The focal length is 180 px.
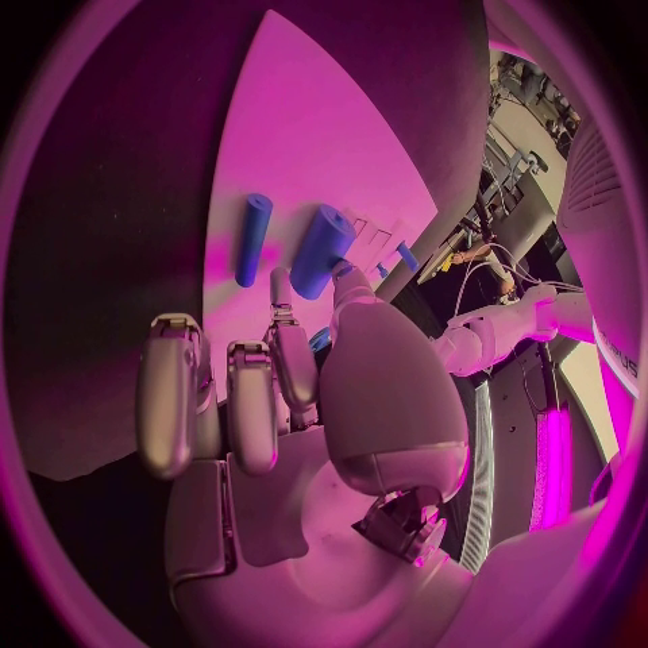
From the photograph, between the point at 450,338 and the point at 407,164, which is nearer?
the point at 407,164

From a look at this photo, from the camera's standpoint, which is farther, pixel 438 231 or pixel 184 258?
pixel 438 231

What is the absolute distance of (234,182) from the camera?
0.075 meters

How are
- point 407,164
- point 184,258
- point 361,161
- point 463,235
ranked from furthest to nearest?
point 463,235 > point 407,164 > point 361,161 > point 184,258

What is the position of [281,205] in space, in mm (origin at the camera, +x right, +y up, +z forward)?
(-23, 59, 104)

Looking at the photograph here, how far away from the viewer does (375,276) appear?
317 millimetres

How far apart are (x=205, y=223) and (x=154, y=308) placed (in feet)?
0.188

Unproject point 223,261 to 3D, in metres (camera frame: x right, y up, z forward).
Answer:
(-0.062, 0.032, 0.106)

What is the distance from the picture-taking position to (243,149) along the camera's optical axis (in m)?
0.066

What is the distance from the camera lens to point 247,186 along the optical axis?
0.267ft

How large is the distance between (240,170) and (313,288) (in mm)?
93

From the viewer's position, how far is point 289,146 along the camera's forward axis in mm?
78

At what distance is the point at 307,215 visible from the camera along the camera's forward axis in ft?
0.406

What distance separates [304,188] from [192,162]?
6.8 cm

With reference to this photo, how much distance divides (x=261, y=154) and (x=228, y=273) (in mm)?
67

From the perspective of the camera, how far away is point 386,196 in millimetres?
161

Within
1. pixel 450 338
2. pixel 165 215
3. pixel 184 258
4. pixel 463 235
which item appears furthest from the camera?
pixel 463 235

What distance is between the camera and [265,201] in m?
0.084

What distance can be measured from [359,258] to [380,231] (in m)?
0.037

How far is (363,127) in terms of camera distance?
0.294 ft

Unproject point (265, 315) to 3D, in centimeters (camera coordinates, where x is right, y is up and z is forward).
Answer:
(-5.6, 0.7, 18.7)

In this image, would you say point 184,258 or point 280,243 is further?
point 280,243
